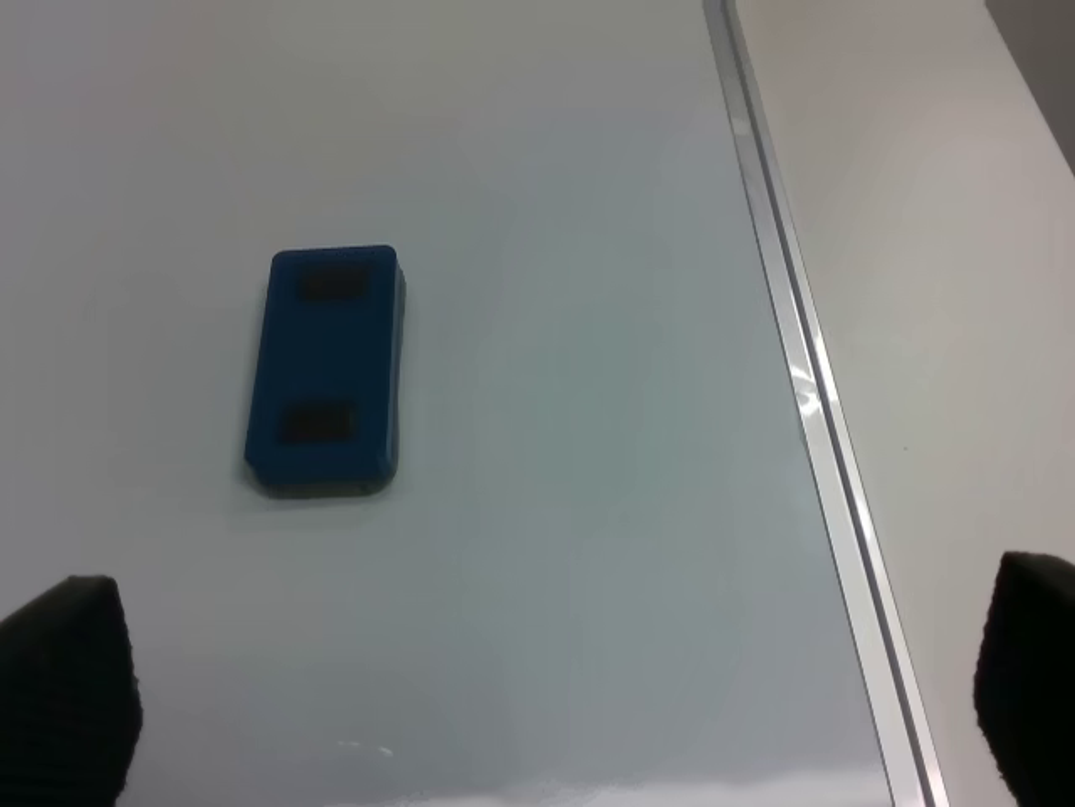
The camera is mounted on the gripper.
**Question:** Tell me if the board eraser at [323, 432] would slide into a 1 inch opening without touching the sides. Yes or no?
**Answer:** no

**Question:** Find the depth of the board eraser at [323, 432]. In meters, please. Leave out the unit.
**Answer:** 0.382

